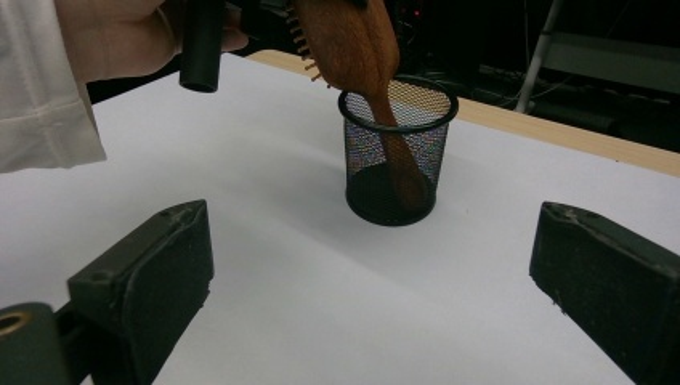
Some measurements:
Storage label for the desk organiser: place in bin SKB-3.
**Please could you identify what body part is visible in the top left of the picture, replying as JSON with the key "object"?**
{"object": "hand"}

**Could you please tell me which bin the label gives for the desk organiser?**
The label gives bin SKB-3 for the desk organiser.

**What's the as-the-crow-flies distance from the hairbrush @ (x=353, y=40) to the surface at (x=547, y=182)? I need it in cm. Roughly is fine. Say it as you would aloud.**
Twenty-three centimetres.

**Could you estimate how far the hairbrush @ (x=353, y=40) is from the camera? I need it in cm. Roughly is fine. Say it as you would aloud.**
Twenty-five centimetres.

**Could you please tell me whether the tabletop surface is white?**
Yes, the tabletop surface is white.

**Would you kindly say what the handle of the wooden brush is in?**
The handle of the wooden brush is in the black mesh cup.

